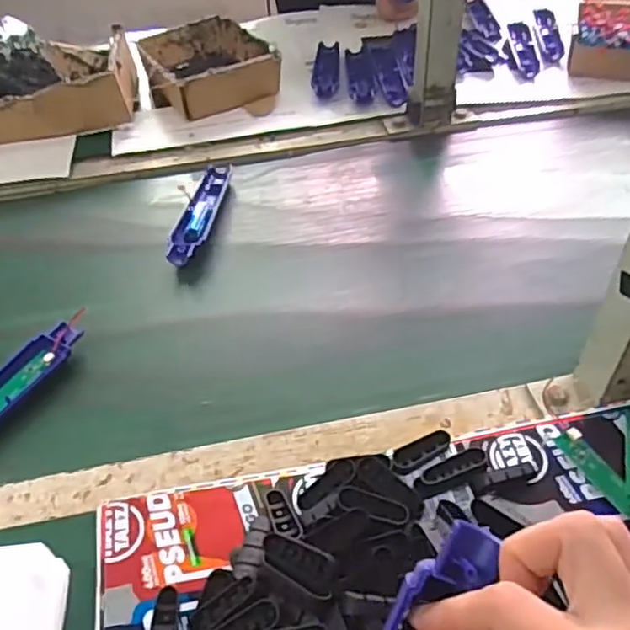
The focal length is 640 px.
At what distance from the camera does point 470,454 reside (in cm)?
45.0

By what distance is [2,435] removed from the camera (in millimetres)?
516

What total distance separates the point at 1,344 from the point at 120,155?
0.302 metres

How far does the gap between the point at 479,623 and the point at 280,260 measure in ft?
1.563

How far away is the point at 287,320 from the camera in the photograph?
1.884 feet

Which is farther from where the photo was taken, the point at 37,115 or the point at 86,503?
the point at 37,115

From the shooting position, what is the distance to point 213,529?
436 millimetres

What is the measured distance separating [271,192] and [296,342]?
0.255 meters

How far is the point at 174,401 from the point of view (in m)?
0.545

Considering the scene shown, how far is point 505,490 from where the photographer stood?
45.1 cm

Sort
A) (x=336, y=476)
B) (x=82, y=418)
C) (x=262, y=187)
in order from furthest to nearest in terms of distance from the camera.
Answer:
(x=262, y=187) > (x=82, y=418) > (x=336, y=476)

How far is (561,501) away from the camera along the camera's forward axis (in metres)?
0.446

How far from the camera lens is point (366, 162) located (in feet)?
2.590

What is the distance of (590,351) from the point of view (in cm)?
50.0

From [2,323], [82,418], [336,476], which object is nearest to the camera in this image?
[336,476]

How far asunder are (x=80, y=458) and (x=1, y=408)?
7.7cm

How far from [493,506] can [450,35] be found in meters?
0.554

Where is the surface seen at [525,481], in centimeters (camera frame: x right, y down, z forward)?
(14.9, 11.8, 45.2)

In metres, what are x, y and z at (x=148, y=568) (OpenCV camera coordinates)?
(-0.108, 0.166, 0.416)

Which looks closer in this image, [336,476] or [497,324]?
[336,476]

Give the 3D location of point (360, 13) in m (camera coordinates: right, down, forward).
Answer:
(0.077, -0.515, 1.090)

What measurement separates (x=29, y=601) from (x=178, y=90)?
64.6 cm

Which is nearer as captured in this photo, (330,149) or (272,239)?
(272,239)
